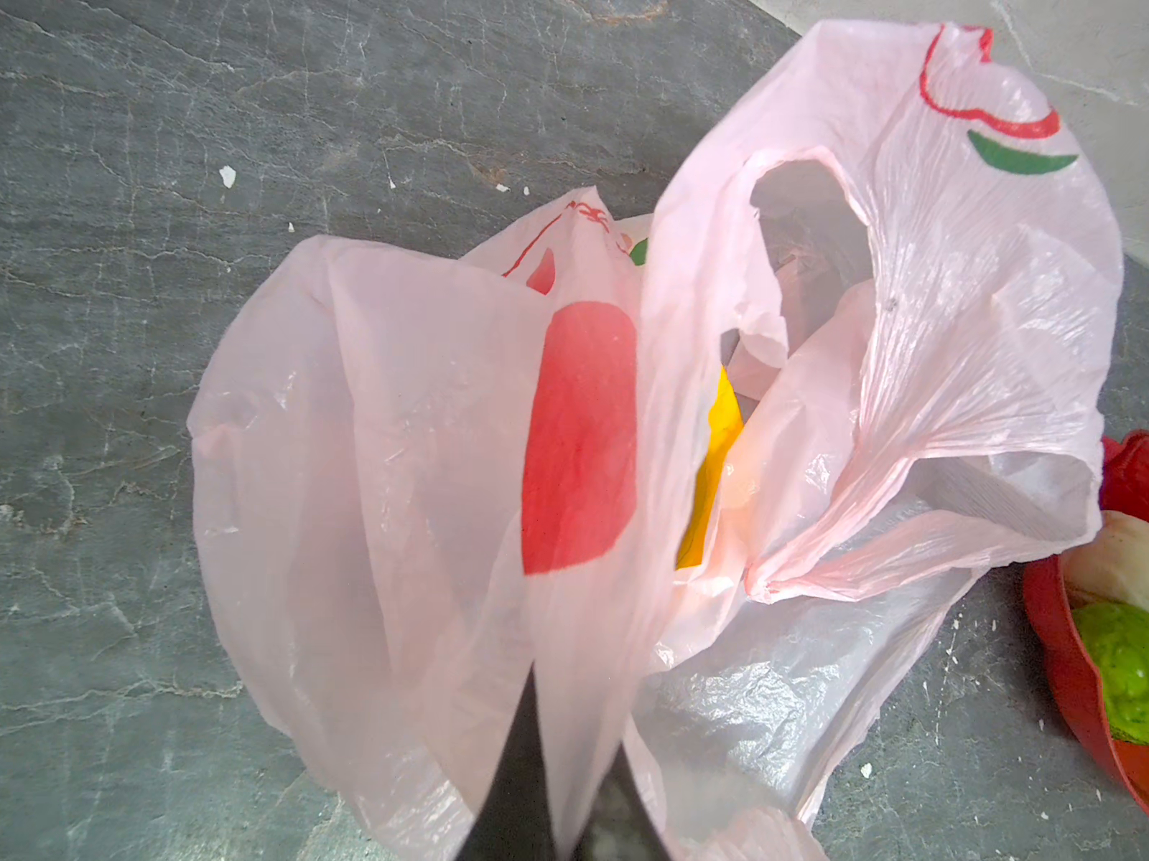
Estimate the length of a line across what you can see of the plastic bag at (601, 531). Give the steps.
Actual size ≈ 30.4 cm
Edges: (245, 682), (1114, 315)
Apparent size = √((1114 - 245)² + (682 - 315)²) = 943 px
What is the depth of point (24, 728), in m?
0.16
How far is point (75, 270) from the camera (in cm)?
19.2
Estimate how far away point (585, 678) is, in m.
0.07
